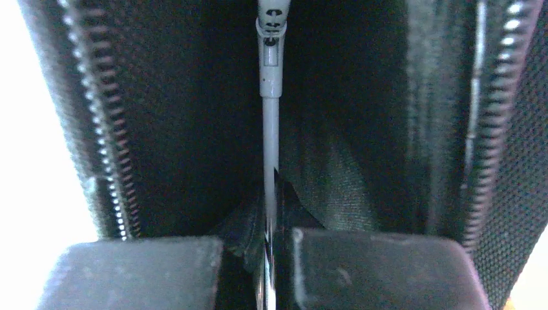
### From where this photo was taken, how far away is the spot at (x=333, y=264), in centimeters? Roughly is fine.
3 centimeters.

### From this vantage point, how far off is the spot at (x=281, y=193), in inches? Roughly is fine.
5 inches.

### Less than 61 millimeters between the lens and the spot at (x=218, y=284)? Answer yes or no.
Yes.

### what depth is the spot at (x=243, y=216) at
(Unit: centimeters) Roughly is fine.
9 centimeters.

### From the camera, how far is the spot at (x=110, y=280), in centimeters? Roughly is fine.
3 centimeters.

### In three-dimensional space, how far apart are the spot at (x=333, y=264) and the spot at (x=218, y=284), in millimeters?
14 millimeters.

